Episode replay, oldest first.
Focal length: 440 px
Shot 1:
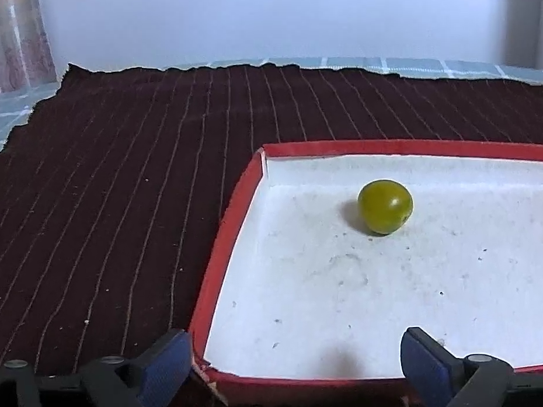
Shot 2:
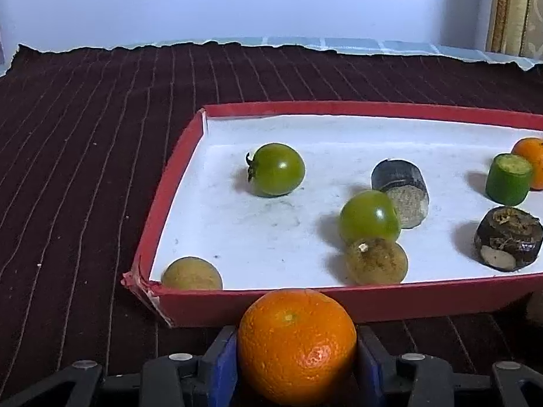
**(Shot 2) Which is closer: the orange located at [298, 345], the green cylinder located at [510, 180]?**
The orange.

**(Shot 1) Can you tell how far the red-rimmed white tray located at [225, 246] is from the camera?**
23.2 centimeters.

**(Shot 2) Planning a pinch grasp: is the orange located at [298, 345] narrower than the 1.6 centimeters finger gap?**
No.

